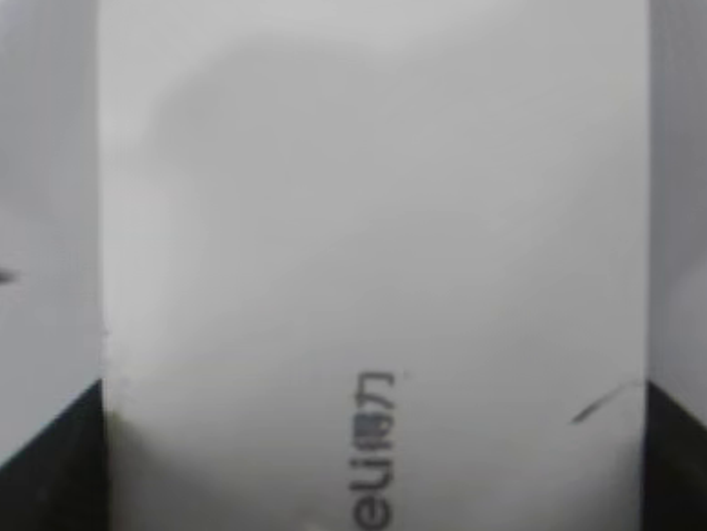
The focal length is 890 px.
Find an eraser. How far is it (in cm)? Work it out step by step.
Position in the image: (375, 204)
Edges: (102, 294), (647, 294)
Apparent span = 647 − 102 = 545 px
Physical span ≈ 6.3 cm
Depth = focal length × physical span ÷ apparent span = 890 × 6.3 ÷ 545 = 10.3 cm
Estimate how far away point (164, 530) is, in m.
0.105
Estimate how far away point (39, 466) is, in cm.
9.1
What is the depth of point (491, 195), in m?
0.101
